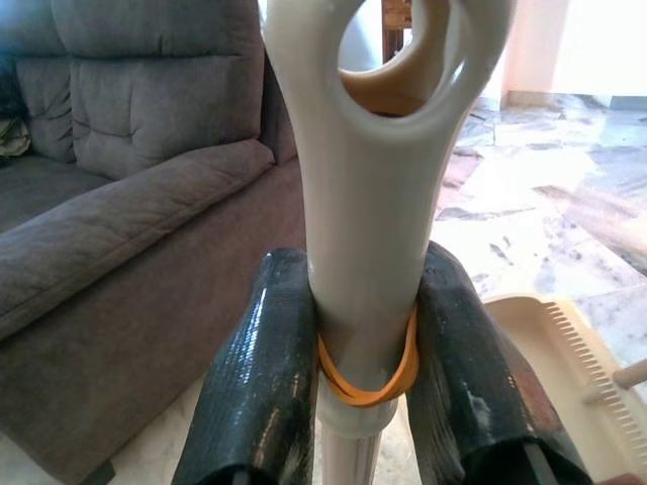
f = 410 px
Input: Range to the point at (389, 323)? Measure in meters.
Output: Approximately 0.074 meters.
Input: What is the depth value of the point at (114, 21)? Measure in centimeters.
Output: Maybe 92.4 centimeters.
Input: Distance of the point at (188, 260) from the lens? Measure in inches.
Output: Around 32.2 inches.
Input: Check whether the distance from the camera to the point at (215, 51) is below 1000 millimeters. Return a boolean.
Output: true
